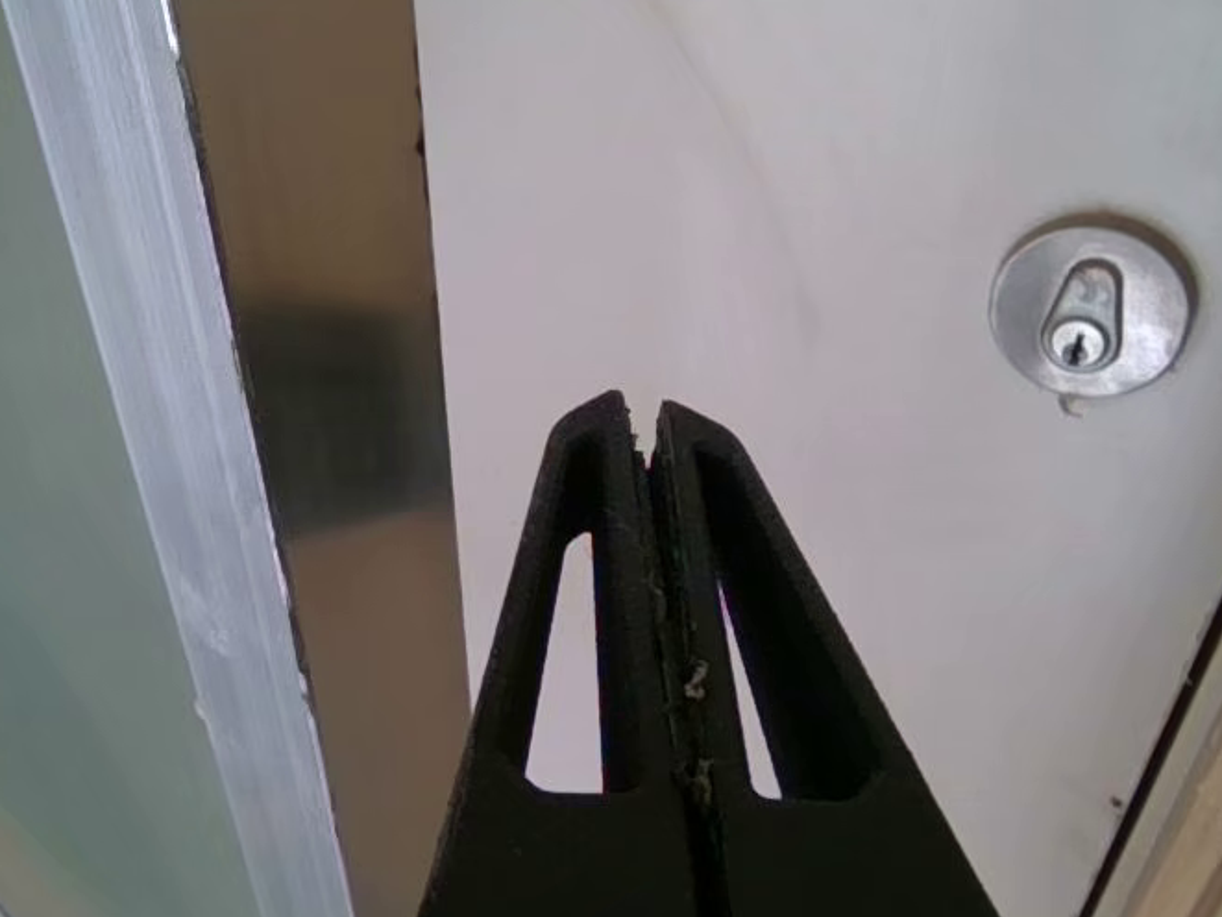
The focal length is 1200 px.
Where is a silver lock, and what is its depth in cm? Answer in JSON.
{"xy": [1091, 305], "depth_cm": 29.1}
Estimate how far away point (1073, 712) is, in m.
0.361
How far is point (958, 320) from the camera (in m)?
0.317
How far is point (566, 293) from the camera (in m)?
0.389
